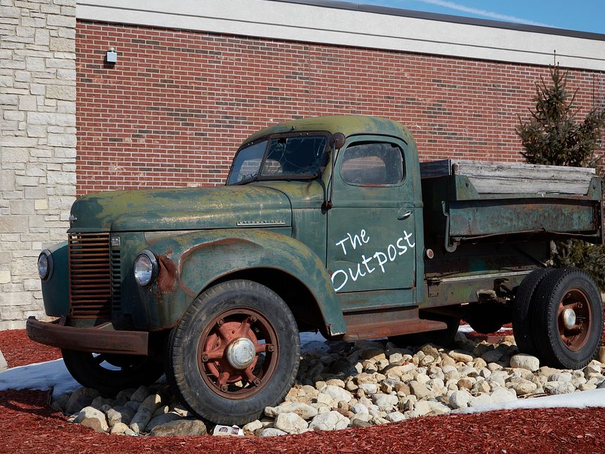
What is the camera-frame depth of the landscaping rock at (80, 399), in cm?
557.4
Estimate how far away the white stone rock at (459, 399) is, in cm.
488.7
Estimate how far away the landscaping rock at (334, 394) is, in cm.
522.7
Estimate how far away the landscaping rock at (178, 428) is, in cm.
449.6
